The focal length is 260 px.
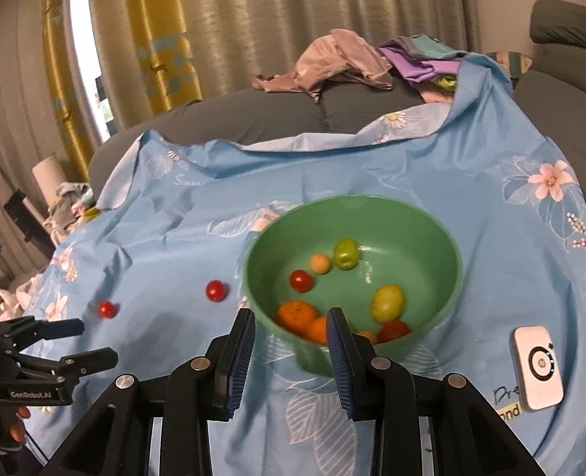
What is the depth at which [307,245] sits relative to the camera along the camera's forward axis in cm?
32.8

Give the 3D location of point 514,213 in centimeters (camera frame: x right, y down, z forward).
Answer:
(42.2, -5.3, 35.9)

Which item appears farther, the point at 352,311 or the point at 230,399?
the point at 352,311

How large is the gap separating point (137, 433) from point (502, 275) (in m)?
0.388

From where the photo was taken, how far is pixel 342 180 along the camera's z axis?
0.498 metres

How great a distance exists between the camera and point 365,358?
82 mm

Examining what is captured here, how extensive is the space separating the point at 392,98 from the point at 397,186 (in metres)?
0.289

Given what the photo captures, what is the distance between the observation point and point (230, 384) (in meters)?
0.069

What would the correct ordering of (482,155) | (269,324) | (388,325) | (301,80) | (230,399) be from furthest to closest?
(301,80), (482,155), (388,325), (269,324), (230,399)

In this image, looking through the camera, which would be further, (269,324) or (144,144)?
(144,144)

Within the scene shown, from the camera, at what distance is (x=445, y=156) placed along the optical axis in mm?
510

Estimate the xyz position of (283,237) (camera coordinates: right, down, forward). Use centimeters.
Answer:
(-1.1, 0.0, 30.4)

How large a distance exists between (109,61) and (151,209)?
2.785ft

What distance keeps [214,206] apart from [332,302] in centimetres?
33.5

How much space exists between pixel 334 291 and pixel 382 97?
0.540m

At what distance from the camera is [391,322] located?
22.2 centimetres

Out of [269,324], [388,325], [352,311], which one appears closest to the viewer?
[269,324]

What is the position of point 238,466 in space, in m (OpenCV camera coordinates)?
(-0.043, 0.181, 0.142)

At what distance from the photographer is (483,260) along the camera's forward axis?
11.23 inches

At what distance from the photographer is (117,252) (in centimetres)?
39.7

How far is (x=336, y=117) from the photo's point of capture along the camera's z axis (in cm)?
60.5

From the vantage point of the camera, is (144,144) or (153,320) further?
(144,144)

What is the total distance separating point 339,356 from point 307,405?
146mm
